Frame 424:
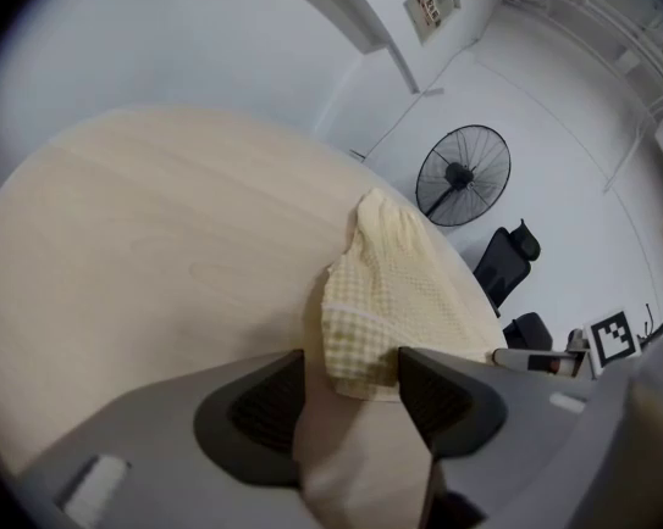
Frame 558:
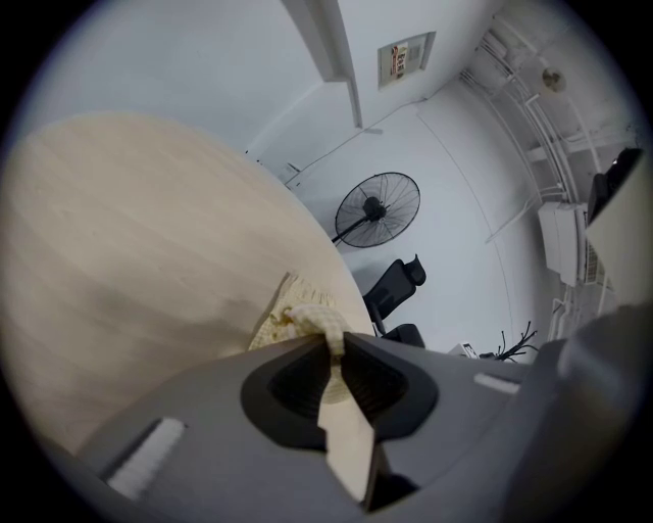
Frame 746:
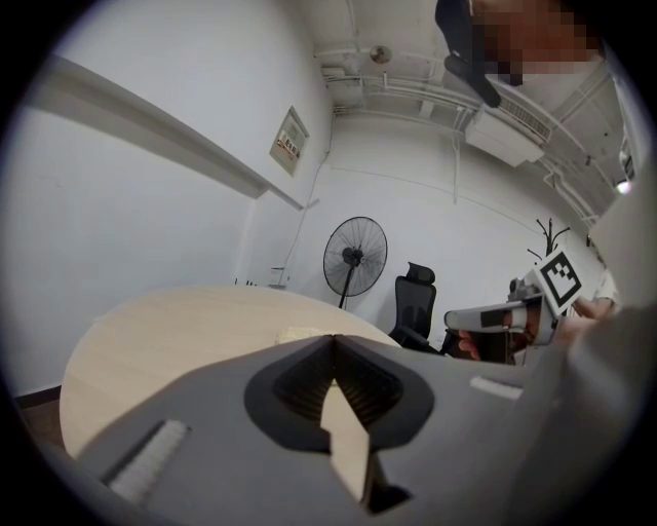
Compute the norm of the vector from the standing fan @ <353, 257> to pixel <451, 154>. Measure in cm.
191.8 cm
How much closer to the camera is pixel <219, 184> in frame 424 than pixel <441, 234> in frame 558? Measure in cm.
124.4 cm
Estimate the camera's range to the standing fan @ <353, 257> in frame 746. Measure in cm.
141.5 cm
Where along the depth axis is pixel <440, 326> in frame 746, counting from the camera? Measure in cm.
152.6 cm
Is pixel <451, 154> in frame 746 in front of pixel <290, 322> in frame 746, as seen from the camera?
Nope
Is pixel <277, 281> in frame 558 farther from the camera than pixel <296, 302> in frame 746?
Nope
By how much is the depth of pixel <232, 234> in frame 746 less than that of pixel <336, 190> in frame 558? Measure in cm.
43.7 cm
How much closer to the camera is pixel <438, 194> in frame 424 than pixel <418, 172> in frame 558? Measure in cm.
17.5 cm
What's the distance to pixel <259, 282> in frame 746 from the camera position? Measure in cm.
146.6 cm
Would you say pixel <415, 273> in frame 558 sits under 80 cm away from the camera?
Nope
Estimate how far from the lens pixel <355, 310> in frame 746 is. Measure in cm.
176.0 cm
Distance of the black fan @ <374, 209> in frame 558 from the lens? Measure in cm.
119.4 cm
